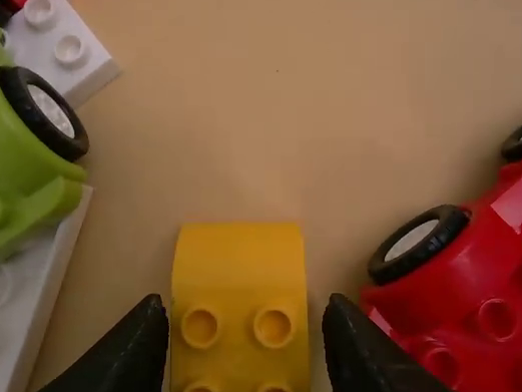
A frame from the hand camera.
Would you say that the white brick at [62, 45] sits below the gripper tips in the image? No
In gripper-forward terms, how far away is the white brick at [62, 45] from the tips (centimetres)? 4.8 cm
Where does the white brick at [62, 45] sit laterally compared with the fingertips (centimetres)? Left by 5.3 cm
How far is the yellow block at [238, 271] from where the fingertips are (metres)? 0.013 m
